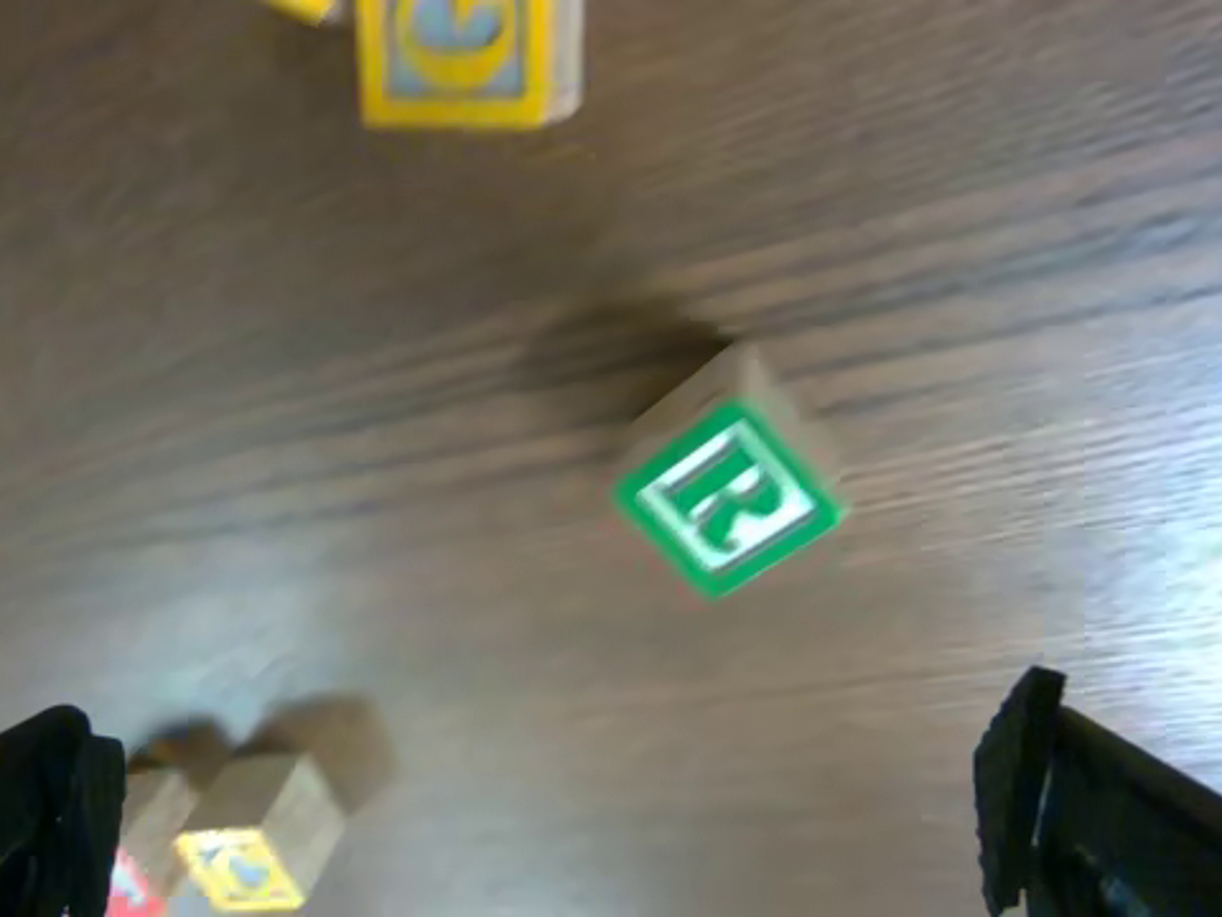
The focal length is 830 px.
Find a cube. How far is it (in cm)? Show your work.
Position in the image: (255, 841)
Edges: (202, 799), (321, 868)
Size in the image = sqrt((321 - 202)**2 + (868 - 799)**2) = 138 px
True size ~ 3.9 cm
Depth = focal length * true size / size in the image = 830 * 3.9 / 138 = 23.5 cm
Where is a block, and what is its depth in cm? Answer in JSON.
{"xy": [726, 497], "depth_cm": 14.6}
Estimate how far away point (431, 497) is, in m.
0.196
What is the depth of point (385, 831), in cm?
25.1
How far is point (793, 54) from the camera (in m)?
0.142
